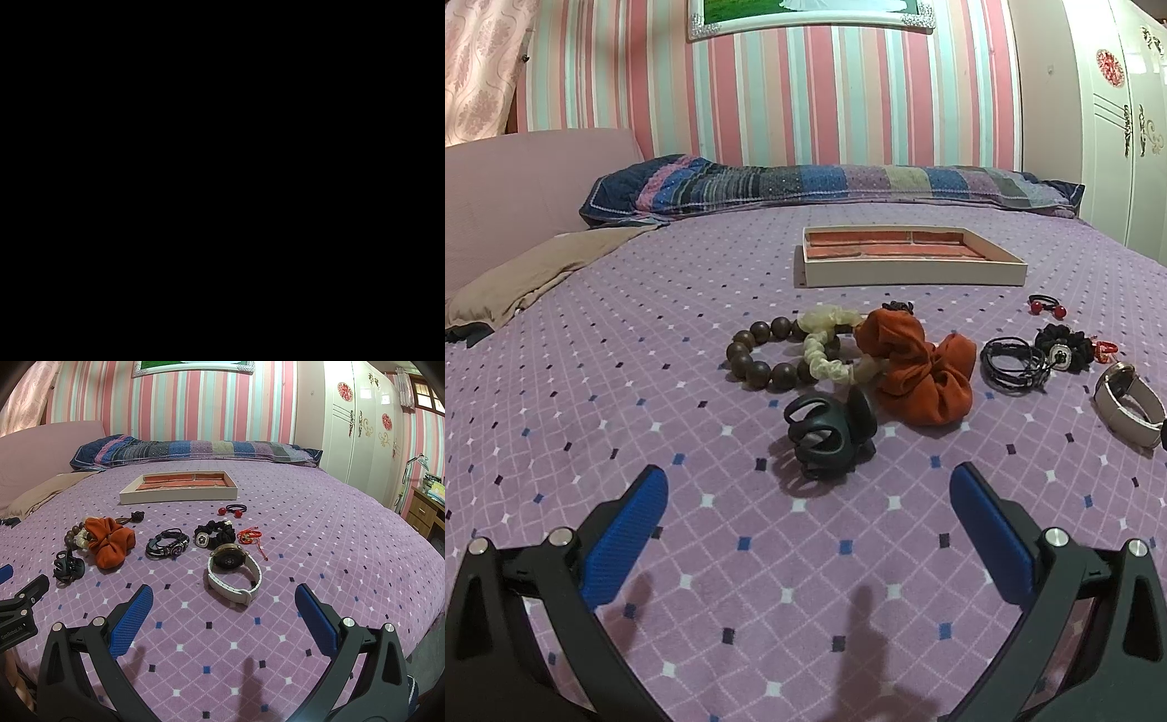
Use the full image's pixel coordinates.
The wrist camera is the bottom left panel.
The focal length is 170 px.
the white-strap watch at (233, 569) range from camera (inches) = 9.1
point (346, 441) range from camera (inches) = 44.9
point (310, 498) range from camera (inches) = 21.2
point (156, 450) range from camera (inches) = 44.2
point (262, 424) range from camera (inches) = 62.6
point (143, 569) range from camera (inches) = 8.6
